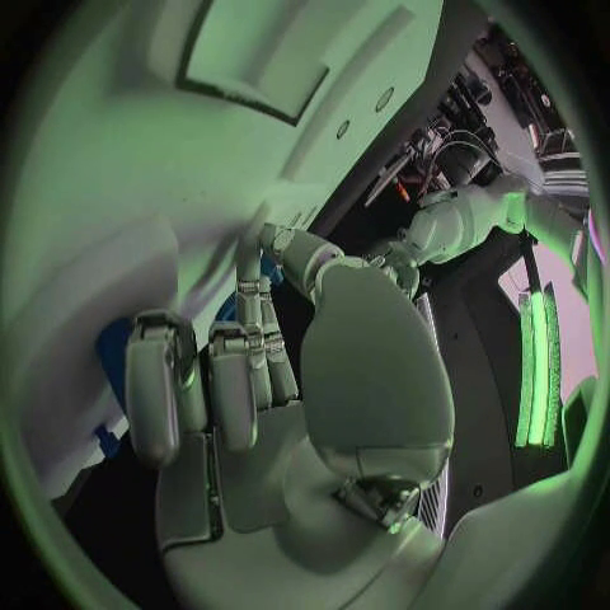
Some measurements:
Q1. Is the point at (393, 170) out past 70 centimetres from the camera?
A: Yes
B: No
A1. A

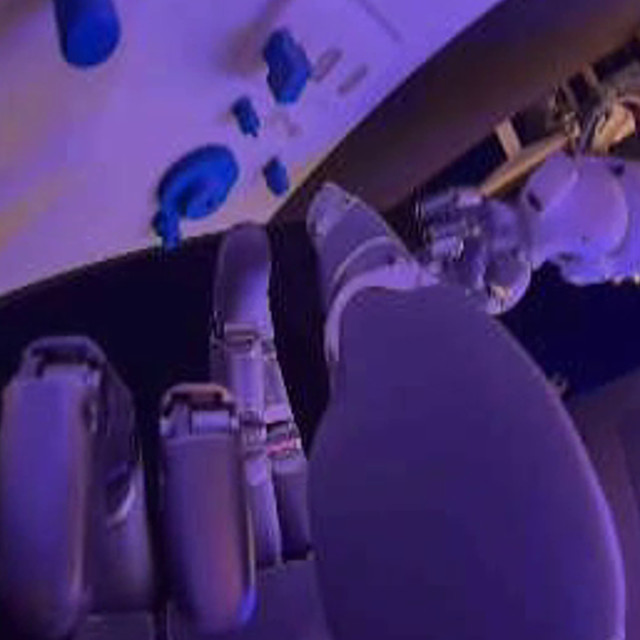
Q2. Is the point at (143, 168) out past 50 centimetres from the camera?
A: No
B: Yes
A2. A

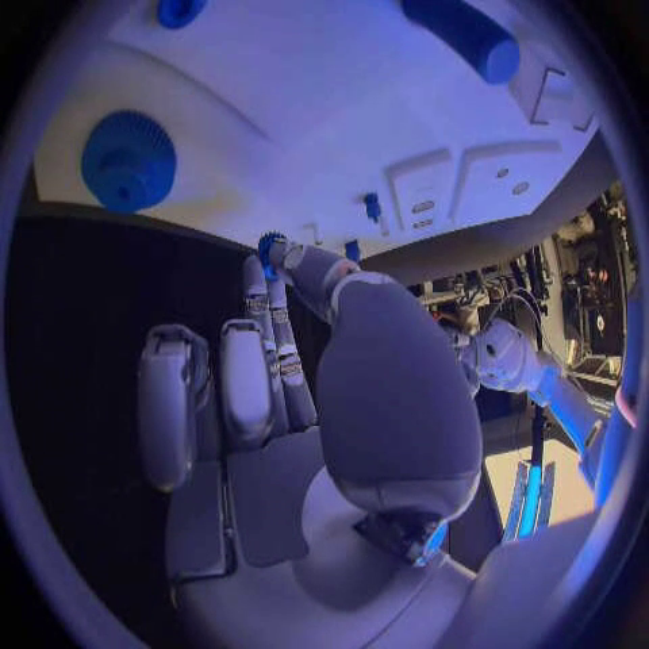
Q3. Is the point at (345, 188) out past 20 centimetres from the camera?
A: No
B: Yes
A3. A

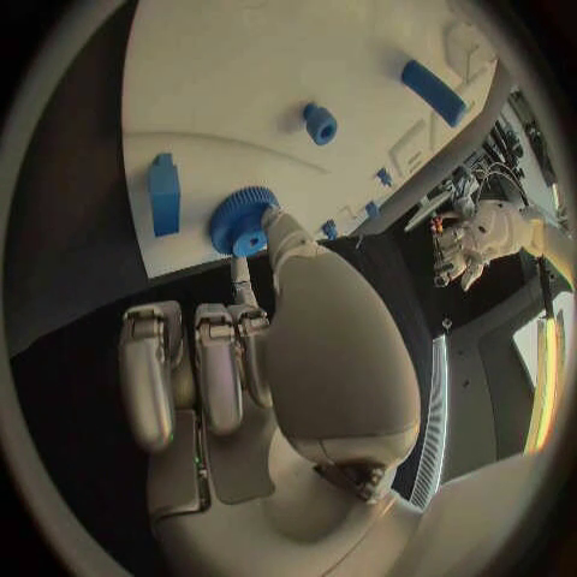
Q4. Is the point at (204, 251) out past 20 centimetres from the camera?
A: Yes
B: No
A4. B

